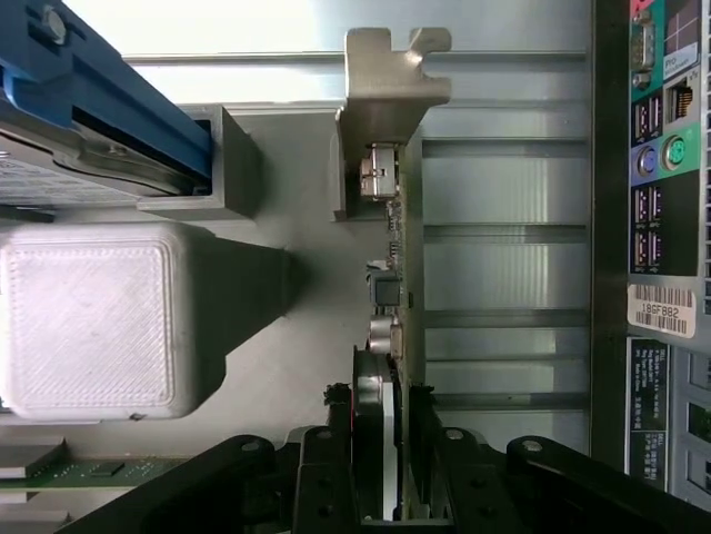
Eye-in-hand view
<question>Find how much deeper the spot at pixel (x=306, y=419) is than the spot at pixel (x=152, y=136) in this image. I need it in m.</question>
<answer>about 0.084 metres</answer>
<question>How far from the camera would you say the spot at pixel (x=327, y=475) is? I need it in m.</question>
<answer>about 0.085 metres</answer>
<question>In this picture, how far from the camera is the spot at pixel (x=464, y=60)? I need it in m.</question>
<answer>about 0.201 metres</answer>
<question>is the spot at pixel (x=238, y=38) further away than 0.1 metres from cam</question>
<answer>yes</answer>
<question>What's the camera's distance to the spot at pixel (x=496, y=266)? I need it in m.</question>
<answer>about 0.204 metres</answer>
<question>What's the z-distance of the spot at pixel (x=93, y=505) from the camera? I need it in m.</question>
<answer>about 0.204 metres</answer>
